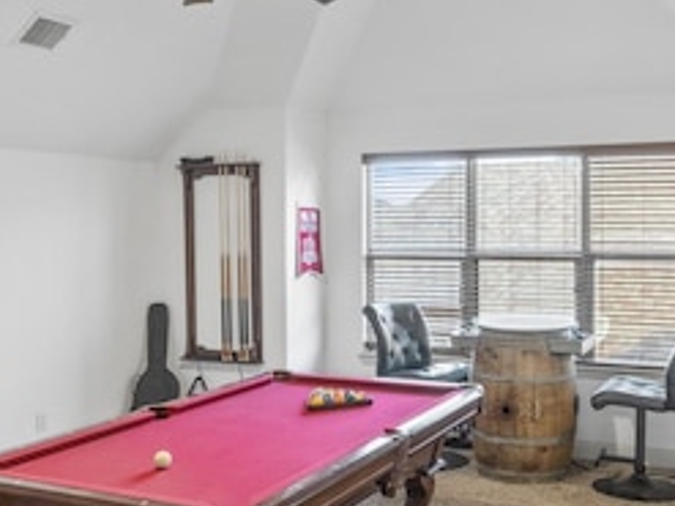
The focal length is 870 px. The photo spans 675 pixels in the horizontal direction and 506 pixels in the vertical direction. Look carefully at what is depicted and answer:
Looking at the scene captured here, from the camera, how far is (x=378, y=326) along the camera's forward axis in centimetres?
552

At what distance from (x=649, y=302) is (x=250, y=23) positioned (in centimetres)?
307

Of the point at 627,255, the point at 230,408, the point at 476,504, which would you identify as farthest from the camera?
the point at 627,255

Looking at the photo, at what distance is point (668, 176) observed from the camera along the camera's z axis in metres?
5.39

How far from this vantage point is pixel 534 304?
5.85 metres

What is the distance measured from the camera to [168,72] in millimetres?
5429

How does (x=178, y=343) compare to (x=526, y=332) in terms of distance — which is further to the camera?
(x=178, y=343)

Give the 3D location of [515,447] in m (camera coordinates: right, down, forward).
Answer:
(1.03, 1.12, 5.00)

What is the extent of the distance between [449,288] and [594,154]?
136cm

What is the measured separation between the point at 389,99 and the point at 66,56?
7.33 ft

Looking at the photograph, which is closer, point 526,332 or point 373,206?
point 526,332

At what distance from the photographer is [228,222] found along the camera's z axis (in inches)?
239

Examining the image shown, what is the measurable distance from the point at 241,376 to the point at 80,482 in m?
3.25

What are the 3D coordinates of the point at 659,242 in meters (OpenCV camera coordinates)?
(2.06, -0.07, 5.44)

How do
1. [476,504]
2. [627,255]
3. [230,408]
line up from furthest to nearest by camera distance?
[627,255] > [476,504] > [230,408]

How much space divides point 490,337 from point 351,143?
74.9 inches

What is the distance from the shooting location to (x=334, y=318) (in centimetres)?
636

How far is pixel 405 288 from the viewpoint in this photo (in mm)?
6219

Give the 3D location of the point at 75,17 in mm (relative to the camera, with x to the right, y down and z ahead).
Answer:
(-1348, -1215, 4504)

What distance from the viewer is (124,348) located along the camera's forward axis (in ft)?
20.1

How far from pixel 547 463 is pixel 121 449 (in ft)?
9.03

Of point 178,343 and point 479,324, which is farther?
point 178,343

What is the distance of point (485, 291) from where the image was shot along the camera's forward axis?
5.99 meters
